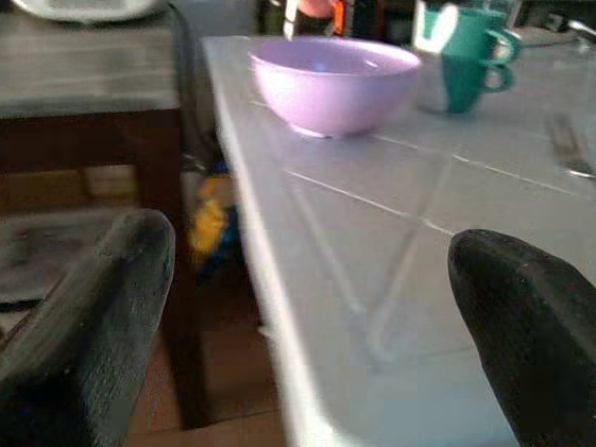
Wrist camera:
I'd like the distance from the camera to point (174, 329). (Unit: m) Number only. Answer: 0.684
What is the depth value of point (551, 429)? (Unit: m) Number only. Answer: 0.069
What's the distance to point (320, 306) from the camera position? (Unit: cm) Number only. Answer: 18.9
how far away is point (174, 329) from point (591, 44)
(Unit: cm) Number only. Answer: 89.7
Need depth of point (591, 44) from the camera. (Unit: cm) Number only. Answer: 79.8
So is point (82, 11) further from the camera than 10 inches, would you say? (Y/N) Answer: Y
